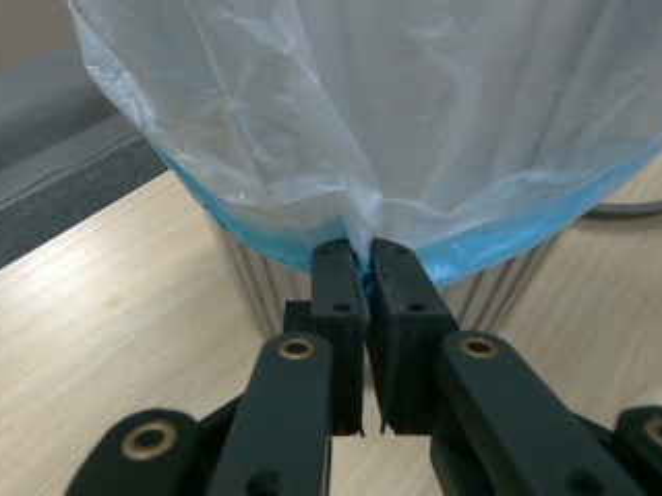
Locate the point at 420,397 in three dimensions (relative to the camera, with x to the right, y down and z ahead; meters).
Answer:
(0.016, 0.027, 0.082)

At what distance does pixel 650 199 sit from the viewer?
33.1 cm

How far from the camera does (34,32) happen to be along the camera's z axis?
119.8 centimetres

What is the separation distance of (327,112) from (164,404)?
0.654 ft

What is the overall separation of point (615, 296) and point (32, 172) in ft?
5.276

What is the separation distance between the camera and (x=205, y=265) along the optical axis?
29.9 centimetres

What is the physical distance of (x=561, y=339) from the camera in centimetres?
25.7

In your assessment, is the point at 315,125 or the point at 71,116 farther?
the point at 71,116

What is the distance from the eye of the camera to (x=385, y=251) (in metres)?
0.108

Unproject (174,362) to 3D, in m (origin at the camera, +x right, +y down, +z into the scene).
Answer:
(-0.089, 0.065, 0.253)

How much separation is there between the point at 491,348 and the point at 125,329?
0.249m

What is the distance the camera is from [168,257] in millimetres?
305

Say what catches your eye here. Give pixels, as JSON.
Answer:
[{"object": "bin liner", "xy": [425, 114]}]

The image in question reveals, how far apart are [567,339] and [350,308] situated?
0.223 m

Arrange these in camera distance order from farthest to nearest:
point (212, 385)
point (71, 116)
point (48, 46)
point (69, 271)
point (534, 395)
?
1. point (71, 116)
2. point (48, 46)
3. point (69, 271)
4. point (212, 385)
5. point (534, 395)

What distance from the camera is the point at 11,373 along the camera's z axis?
0.823ft

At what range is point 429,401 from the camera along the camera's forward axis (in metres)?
0.080

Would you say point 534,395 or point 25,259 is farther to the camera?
point 25,259
